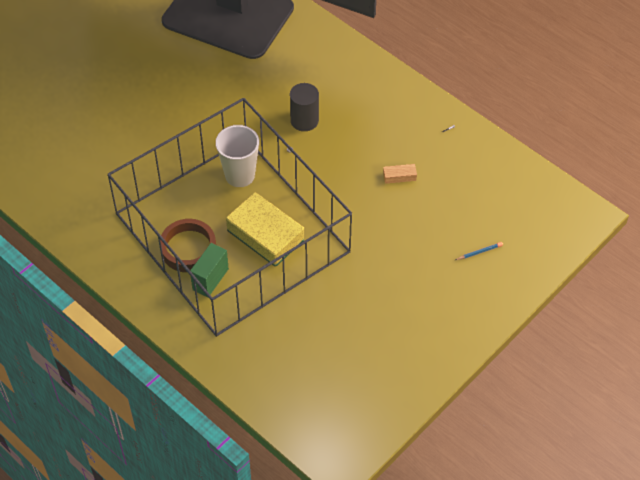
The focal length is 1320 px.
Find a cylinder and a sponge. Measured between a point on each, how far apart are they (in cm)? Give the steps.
Cylinder: at (304, 107), depth ≈ 232.7 cm
Sponge: at (264, 228), depth ≈ 221.5 cm
Gap across the image ≈ 22.5 cm
Depth gap = 232.7 - 221.5 = 11.2 cm
Total distance = sqrt(gap across the image^2 + depth gap^2) = sqrt(22.5^2 + 11.2^2) = 25.1 cm
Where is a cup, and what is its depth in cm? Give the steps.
Pixel: (238, 154)
Opposite edges: (237, 125), (237, 186)
Apparent span = 186 - 125 = 61 px
Physical span ≈ 10.7 cm
Depth = focal length * physical span / apparent span = 1320 * 10.7 / 61 = 231.5 cm
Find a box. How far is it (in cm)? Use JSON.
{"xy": [210, 268], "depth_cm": 214.5}
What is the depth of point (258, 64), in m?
2.474
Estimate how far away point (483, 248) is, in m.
2.232
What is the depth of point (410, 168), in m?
2.314
